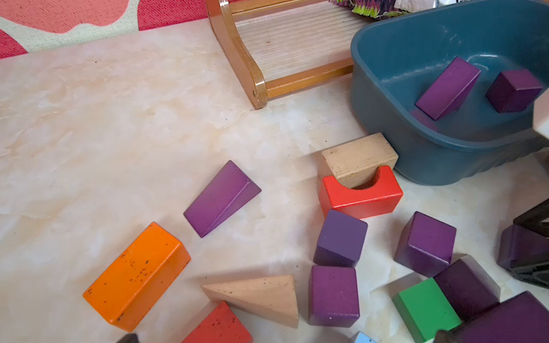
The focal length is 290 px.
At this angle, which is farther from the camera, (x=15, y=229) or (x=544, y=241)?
(x=15, y=229)

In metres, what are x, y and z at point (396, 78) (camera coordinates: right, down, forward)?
(0.139, -0.099, 0.325)

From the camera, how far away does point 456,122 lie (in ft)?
0.97

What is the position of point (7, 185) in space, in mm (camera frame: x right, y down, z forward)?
(-240, 12, 265)

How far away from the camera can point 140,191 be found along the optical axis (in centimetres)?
25.9

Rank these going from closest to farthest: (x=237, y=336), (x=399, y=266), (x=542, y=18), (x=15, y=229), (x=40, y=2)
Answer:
(x=237, y=336) → (x=399, y=266) → (x=15, y=229) → (x=542, y=18) → (x=40, y=2)

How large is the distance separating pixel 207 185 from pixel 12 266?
0.508 feet

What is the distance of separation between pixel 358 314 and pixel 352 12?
406 mm

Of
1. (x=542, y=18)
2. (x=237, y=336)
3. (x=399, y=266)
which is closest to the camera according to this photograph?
(x=237, y=336)

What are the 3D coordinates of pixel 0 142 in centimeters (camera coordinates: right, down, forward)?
(-27.3, -2.7, 29.5)

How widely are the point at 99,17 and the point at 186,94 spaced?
21.1cm

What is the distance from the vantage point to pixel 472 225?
23.3 cm

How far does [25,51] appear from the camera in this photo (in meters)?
0.41

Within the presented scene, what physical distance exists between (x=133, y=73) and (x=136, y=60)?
2.4cm

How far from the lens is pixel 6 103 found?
32.9cm

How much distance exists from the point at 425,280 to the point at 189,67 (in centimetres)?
33.0

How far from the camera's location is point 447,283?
19.1cm

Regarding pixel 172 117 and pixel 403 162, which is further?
pixel 172 117

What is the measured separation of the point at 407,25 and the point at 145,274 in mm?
311

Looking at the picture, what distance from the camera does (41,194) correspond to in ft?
0.85

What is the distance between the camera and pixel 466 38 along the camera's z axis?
32.0 cm

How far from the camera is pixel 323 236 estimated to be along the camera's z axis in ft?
0.65

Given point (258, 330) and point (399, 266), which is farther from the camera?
point (399, 266)
